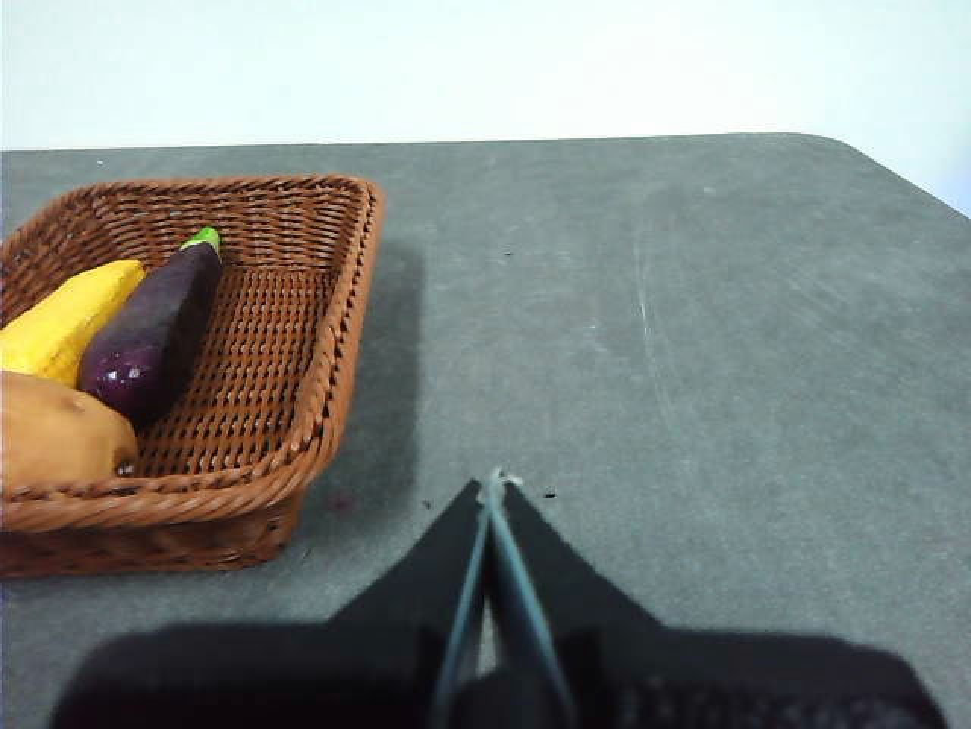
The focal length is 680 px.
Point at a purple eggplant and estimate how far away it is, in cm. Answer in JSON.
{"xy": [137, 363], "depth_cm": 28.6}
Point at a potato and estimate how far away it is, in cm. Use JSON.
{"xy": [62, 436], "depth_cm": 23.5}
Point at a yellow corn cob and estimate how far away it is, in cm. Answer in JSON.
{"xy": [46, 342], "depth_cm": 28.8}
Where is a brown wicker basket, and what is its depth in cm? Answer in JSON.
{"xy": [210, 501], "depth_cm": 21.4}
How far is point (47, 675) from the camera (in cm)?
22.6
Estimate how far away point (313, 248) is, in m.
0.438
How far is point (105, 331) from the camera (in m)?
0.307
